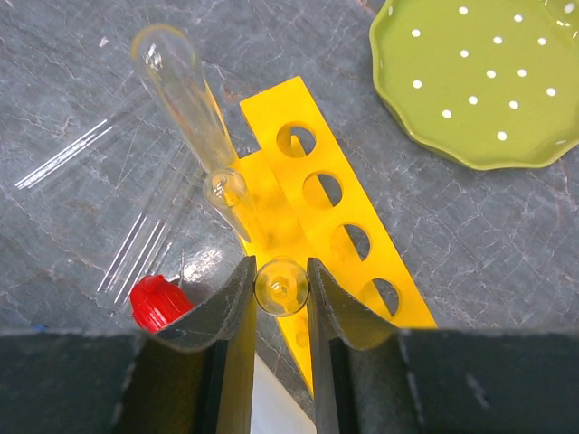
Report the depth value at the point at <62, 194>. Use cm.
About 28.0 cm.
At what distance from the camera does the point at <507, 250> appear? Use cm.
About 27.2 cm.
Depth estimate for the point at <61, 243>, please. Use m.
About 0.272 m.
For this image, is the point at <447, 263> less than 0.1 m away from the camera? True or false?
False.
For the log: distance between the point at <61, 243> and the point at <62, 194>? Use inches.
About 1.6 in.
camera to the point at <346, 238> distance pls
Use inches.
About 10.3 in.
